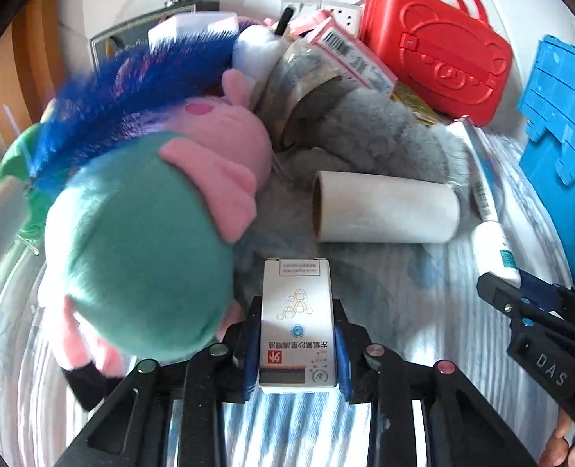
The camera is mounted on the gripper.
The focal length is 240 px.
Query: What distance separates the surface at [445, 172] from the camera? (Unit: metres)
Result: 0.149 metres
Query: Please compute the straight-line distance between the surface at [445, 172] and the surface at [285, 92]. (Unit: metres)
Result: 0.139 metres
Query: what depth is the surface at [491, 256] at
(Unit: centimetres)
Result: 13.2 centimetres
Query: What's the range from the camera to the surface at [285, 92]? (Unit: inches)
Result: 6.6 inches
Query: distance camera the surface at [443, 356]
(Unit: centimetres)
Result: 11.3 centimetres
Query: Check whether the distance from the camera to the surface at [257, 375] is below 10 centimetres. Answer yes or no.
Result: Yes
